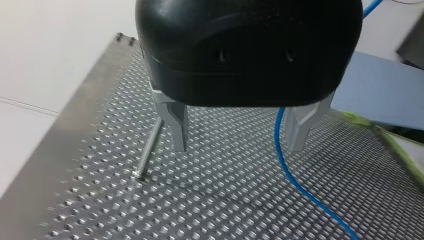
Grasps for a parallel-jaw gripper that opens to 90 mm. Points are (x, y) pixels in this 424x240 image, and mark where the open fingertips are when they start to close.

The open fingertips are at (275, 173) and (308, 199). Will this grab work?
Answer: No

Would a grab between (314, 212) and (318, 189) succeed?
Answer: No

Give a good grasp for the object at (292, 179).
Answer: [[282, 190], [294, 172]]

